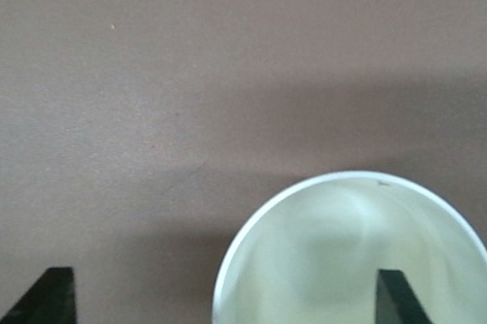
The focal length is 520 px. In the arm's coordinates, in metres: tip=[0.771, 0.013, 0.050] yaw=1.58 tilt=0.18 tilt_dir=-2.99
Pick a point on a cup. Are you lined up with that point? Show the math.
Cup: pixel (294, 304)
Spot straight below the gripper: (225, 297)
Gap right in the picture ≈ 0.024 m
Gap up in the picture ≈ -0.016 m
Picture right, in the arm's axes = (cos(yaw), sin(yaw)) = (cos(1.58), sin(1.58)) = (-0.009, 1.000)
Picture up, in the arm's axes = (-sin(yaw), cos(yaw)) = (-1.000, -0.009)
Move = gap right × picture right + gap up × picture up = 0.024 × (-0.009, 1.000) + (-0.016) × (-1.000, -0.009) = (0.016, 0.024) m
Goal = tip + move = (0.771, 0.013) + (0.016, 0.024) = (0.787, 0.037) m
Distance to move = √(0.016² + 0.024²) = 0.029 m
Lined up (within 0.02 m)? 0.029 ≥ 0.02, so no
